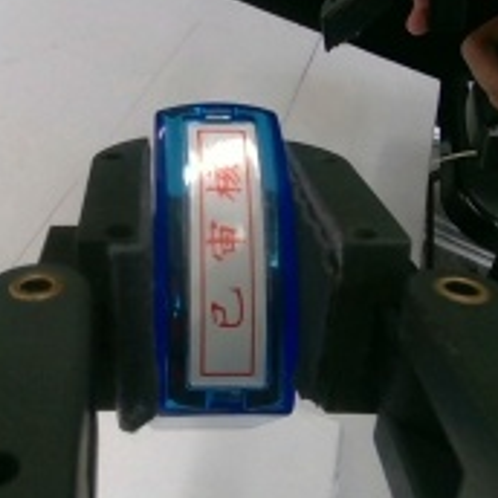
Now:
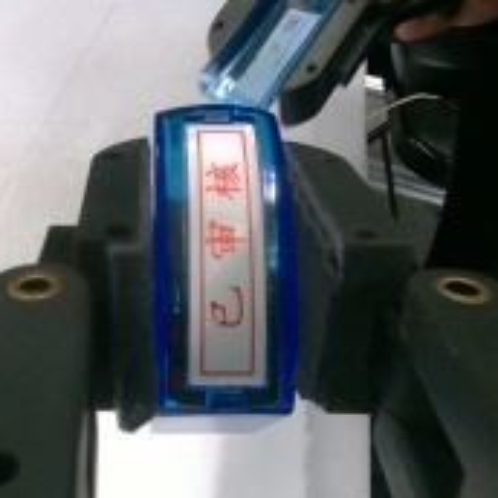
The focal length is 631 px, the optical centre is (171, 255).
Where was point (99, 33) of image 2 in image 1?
[179, 49]
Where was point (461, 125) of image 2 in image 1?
out of view
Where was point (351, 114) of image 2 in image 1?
[416, 167]
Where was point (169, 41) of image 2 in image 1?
[245, 67]
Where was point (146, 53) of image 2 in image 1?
[222, 76]
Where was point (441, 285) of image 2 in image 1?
on the gripper
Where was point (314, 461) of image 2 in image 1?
out of view
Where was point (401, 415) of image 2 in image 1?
on the gripper
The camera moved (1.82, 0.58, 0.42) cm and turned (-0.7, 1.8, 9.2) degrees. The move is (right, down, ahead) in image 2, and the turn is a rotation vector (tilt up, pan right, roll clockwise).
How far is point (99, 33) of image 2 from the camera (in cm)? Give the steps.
In image 1: (179, 49)
Lens distortion: small
Without the rotation = (179, 49) rotated by (0.7, -1.8, -9.2) degrees = (125, 43)
Disparity in x = 125 - 99 = 26 px
Pixels from centre = 125 - 171 = -46 px
Depth = (focal length · move right - pixels from centre · move ahead) / disparity = (631 · 1.82 - (-46) · 0.42) / 26 = (1148.42 - (-19.32)) / 26 = 1167.74 / 26 = 44.9 cm
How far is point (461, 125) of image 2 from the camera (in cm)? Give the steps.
In image 1: out of view, so can't triangulate
Estimated depth ≈ 41.1 cm
